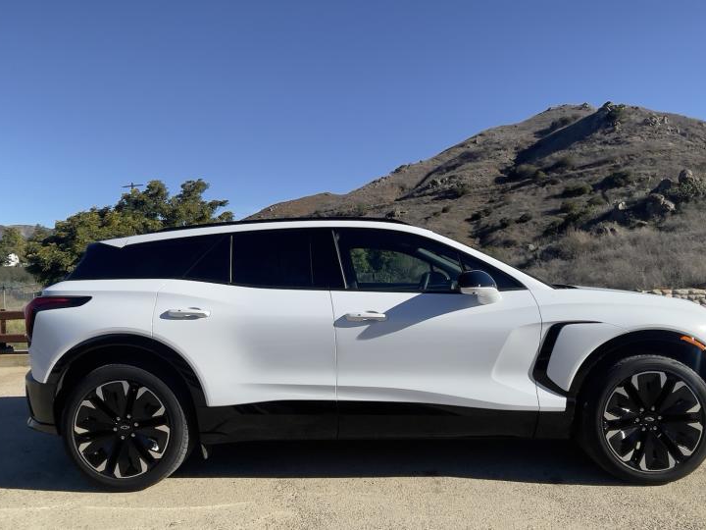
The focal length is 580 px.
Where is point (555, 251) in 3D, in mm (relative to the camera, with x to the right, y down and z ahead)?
(7972, -522, 22741)

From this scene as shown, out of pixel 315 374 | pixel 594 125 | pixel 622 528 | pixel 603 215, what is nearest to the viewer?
pixel 622 528

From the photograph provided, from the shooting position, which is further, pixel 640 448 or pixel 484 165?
pixel 484 165

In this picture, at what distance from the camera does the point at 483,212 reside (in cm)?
4072

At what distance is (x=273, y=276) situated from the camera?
12.6ft

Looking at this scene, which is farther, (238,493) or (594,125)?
(594,125)

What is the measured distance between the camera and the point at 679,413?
11.6ft

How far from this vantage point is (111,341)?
3.69m

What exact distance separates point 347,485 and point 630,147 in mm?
54583

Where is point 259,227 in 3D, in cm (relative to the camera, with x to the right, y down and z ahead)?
(-65, -26, 403)

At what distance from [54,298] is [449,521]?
2.78 m

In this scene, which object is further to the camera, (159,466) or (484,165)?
(484,165)

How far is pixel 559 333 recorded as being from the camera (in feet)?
11.9

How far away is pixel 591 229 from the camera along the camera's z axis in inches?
1073

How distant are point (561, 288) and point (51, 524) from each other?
11.3 ft

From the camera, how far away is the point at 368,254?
3.95 meters

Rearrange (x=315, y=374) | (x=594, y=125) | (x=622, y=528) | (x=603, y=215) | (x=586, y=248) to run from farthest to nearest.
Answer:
(x=594, y=125)
(x=603, y=215)
(x=586, y=248)
(x=315, y=374)
(x=622, y=528)

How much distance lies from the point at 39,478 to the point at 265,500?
1634 millimetres

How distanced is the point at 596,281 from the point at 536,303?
12.9 metres

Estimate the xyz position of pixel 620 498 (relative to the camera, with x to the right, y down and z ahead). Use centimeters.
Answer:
(159, 139, 344)

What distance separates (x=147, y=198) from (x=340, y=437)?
28347mm

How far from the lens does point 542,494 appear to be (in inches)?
138

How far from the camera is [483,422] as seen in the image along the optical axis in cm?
360
